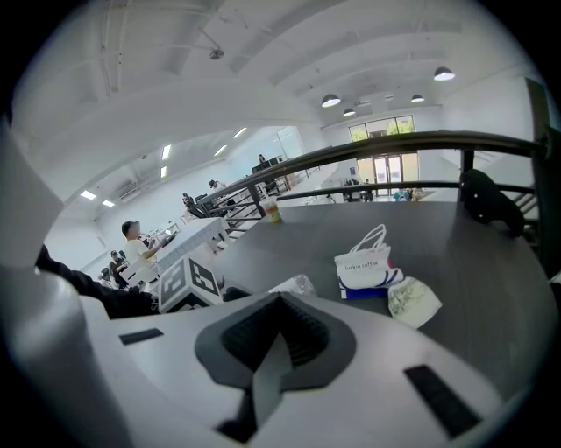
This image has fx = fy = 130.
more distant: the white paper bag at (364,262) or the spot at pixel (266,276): the spot at pixel (266,276)
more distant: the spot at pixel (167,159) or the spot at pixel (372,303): the spot at pixel (167,159)
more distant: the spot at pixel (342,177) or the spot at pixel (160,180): the spot at pixel (342,177)
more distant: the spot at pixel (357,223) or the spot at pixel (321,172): the spot at pixel (321,172)
